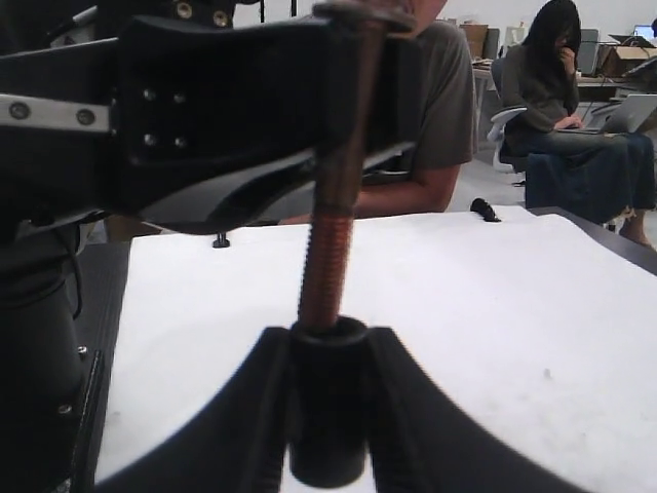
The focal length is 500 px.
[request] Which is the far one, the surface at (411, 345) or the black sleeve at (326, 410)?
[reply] The surface at (411, 345)
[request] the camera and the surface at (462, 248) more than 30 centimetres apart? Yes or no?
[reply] Yes
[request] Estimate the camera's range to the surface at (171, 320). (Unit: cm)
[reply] About 49.0 centimetres
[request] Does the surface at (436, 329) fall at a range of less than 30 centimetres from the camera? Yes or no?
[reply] No
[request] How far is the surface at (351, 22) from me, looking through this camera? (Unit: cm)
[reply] About 9.6 centimetres
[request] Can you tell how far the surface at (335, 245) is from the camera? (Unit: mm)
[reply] About 105 millimetres
